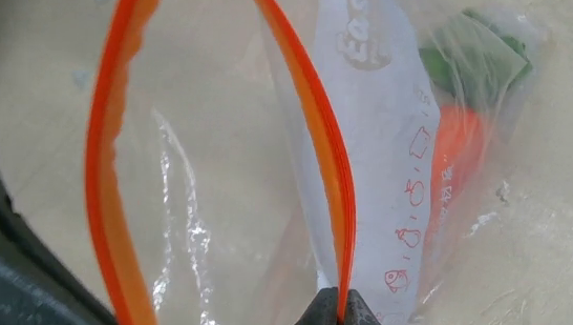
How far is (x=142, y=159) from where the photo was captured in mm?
380

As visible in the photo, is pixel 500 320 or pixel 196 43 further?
pixel 196 43

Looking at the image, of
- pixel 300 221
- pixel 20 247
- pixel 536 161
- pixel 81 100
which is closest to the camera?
pixel 20 247

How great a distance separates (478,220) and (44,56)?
0.37 metres

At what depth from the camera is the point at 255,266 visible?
13.64 inches

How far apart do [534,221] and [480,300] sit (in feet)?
0.21

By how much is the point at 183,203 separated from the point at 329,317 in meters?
0.27

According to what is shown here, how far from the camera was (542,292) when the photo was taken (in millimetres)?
281

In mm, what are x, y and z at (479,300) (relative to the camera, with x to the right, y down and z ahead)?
(132, 94, 294)

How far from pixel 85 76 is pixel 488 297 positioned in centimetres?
35.7

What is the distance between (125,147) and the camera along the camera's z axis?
385mm

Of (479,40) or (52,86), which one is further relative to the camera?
(52,86)

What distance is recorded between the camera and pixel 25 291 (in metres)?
0.15

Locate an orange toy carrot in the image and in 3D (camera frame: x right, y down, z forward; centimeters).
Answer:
[454, 164], at (11.5, 0.1, 29.9)

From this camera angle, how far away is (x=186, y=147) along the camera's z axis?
36.8 centimetres

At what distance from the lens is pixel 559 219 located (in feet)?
0.92

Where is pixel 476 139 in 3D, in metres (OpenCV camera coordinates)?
(0.130, -0.016, 0.298)

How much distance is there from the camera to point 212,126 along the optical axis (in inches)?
14.22
